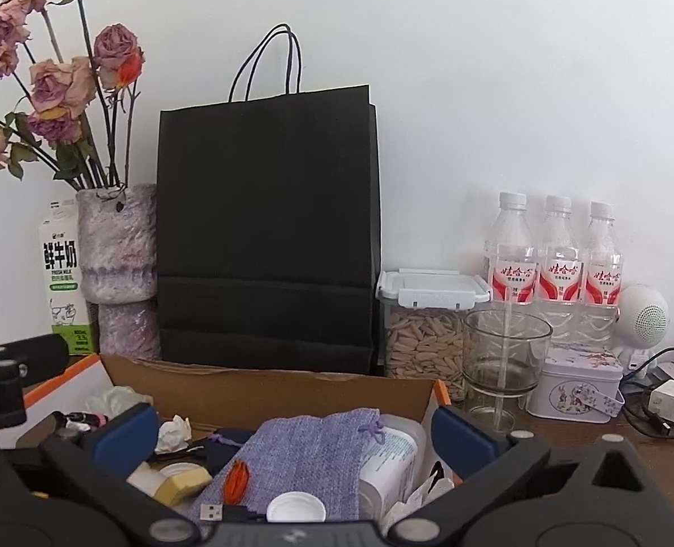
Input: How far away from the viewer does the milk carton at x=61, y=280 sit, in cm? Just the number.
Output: 50.7
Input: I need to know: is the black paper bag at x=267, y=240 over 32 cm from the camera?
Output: Yes
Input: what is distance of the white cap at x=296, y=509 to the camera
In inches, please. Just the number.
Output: 7.4
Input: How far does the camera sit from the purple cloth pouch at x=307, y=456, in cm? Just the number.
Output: 24.1
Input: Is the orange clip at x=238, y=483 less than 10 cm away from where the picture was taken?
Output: No
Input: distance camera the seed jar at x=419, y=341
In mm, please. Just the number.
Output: 423
